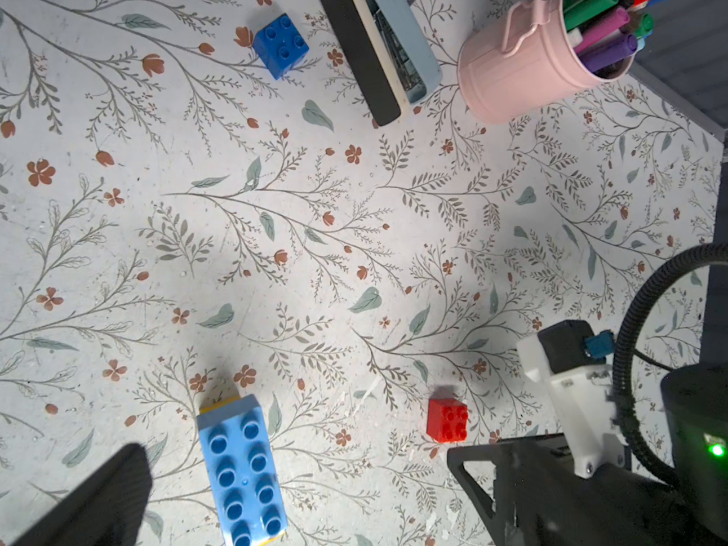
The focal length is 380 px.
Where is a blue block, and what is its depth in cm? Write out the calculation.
Pixel: (232, 433)
Endpoints: (211, 484), (275, 469)
Size in the image = √((275 − 211)² + (484 − 469)²) = 66 px
Physical size ≈ 3.2 cm
Depth = focal length × physical size ÷ size in the image = 380 × 3.2 ÷ 66 = 18.4 cm
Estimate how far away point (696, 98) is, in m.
0.570
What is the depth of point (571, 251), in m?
0.453
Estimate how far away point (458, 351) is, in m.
0.385
